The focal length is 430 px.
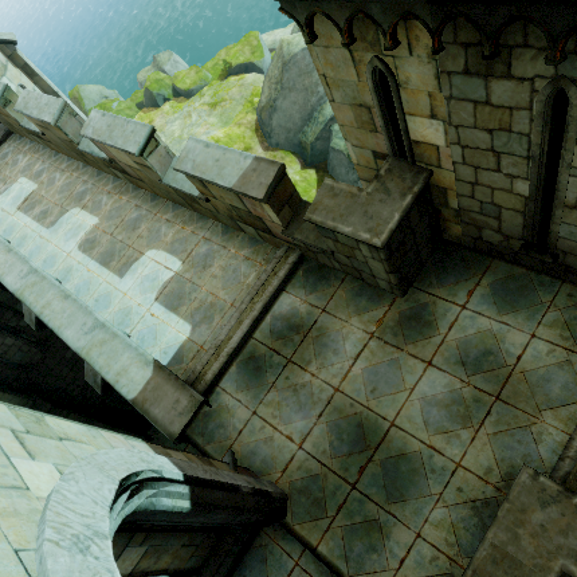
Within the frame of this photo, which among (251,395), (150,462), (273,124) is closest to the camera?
(150,462)

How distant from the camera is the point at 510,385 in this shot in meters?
5.31

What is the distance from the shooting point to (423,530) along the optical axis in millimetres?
4908

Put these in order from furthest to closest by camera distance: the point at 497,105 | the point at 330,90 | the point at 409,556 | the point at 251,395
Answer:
the point at 251,395, the point at 330,90, the point at 409,556, the point at 497,105

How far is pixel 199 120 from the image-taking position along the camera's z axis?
29577 millimetres

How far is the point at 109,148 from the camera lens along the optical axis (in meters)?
10.0

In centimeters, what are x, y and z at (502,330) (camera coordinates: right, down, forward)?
(298, 60, 571)

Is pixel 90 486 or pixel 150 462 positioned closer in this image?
pixel 90 486

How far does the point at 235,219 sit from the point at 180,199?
6.60 feet

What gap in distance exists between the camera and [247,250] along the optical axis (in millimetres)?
8896

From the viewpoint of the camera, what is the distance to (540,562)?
384 cm

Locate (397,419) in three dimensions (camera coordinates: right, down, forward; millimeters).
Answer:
(1534, 1835, 5717)

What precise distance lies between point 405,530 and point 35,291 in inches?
369

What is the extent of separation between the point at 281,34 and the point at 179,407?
3233cm

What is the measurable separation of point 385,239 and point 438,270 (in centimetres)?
164

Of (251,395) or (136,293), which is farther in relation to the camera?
(136,293)

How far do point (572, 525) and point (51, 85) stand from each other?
25622mm

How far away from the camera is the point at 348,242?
607 centimetres

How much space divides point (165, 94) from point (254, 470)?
31.7 meters

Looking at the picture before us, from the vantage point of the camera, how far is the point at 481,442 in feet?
16.8

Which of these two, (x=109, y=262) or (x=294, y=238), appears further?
(x=109, y=262)

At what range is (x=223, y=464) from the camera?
5.57m

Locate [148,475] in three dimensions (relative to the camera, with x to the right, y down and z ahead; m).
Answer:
(-1.17, 1.59, 3.57)
